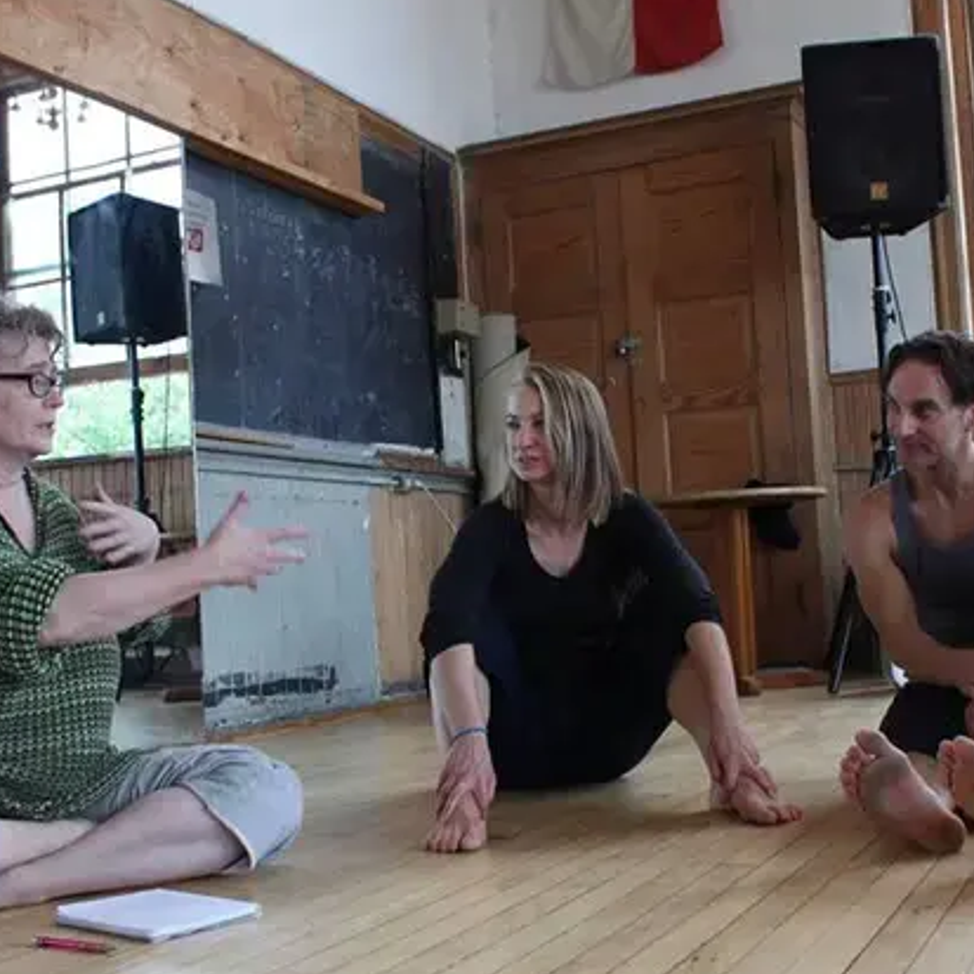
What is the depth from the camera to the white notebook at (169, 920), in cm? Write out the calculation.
Edges: (64, 927), (251, 901)
Real span across the line of sight: about 23.3 cm
Span in pixels = sqrt((251 - 64)^2 + (927 - 901)^2) = 189 px
Focal length: about 1440 px
Depth = focal length * real span / span in pixels = 1440 * 23.3 / 189 = 177.5 cm
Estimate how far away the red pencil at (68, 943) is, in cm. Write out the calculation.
Edges: (34, 940), (112, 949)
Real span across the line of sight: about 9.0 cm
Span in pixels = sqrt((112 - 34)^2 + (949 - 940)^2) = 79 px
Depth = focal length * real span / span in pixels = 1440 * 9.0 / 79 = 164.1 cm
